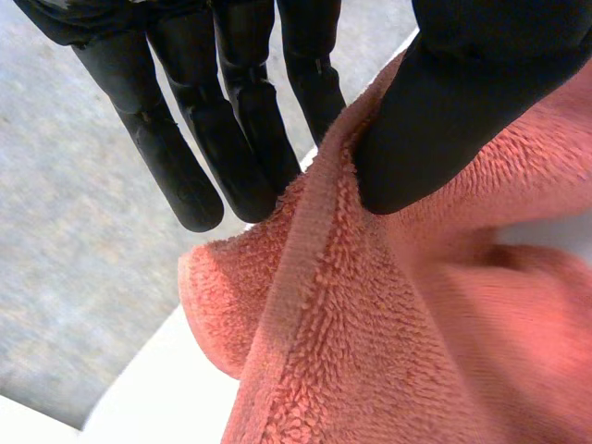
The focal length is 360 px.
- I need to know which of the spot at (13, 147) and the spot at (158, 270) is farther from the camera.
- the spot at (158, 270)
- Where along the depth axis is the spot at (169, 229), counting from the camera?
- 24.6 in
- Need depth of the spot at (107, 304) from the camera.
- 23.5 in
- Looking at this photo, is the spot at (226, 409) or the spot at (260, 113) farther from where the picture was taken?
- the spot at (226, 409)
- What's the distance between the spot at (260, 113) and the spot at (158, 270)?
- 21.7 in
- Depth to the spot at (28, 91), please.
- 20.3 in
